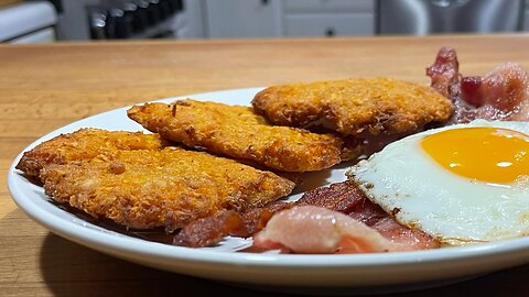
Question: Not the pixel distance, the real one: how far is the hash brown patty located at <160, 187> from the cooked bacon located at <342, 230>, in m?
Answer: 0.080 m.

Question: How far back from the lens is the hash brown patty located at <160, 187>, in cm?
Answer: 38.0 cm.

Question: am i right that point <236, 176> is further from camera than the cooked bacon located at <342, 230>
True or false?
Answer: True.

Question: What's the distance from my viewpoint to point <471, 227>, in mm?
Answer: 374 mm.

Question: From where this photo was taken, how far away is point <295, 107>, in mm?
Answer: 468 mm.

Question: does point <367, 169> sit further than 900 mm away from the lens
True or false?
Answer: False.

